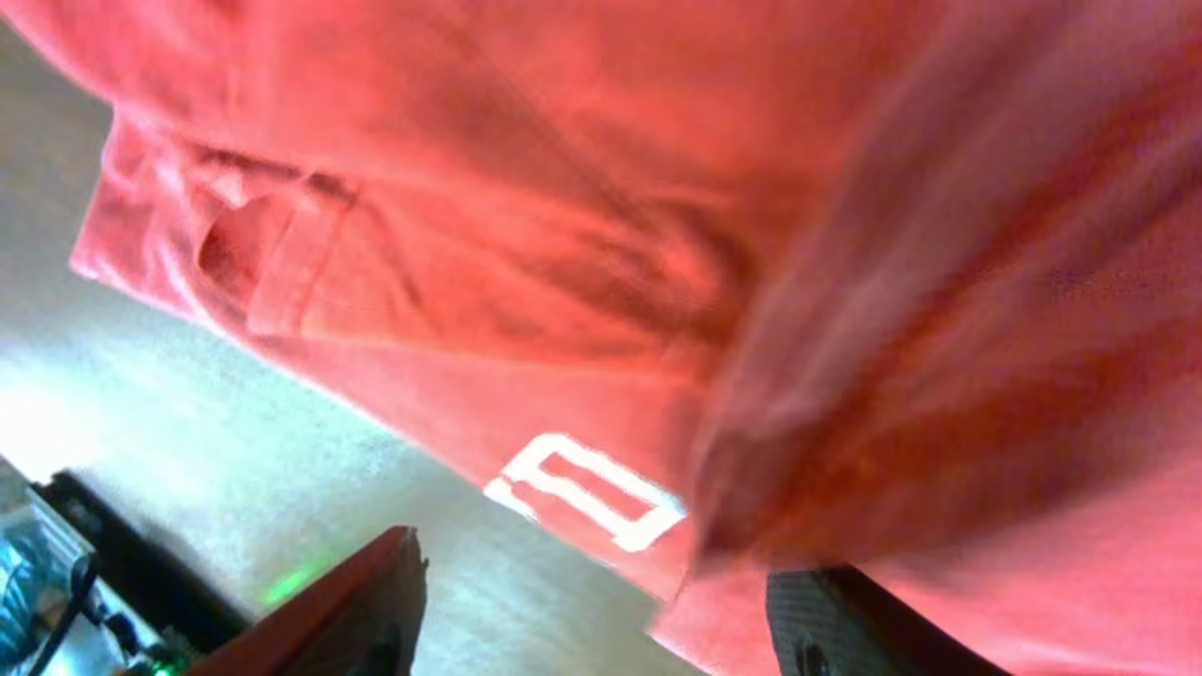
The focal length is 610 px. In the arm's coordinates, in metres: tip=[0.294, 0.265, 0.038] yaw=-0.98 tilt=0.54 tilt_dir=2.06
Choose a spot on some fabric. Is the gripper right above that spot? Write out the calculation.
Fabric: at (744, 256)
Going straight down, the gripper lands at: (692, 446)
Offset right in the image ≈ 0.008 m
Offset up in the image ≈ 0.042 m
Image right, in the arm's axes = (cos(yaw), sin(yaw)) = (cos(-0.98), sin(-0.98)) = (0.557, -0.830)
Image up, in the arm's axes = (-sin(yaw), cos(yaw)) = (0.830, 0.557)
Move = offset right × image right + offset up × image up = 0.008 × (0.557, -0.830) + 0.042 × (0.830, 0.557) = (0.039, 0.017) m
Target = tip + move = (0.294, 0.265) + (0.039, 0.017) = (0.333, 0.282) m
Distance to move = √(0.039² + 0.017²) = 0.043 m
Lined up (within 0.02 m)? 0.043 ≥ 0.02, so no
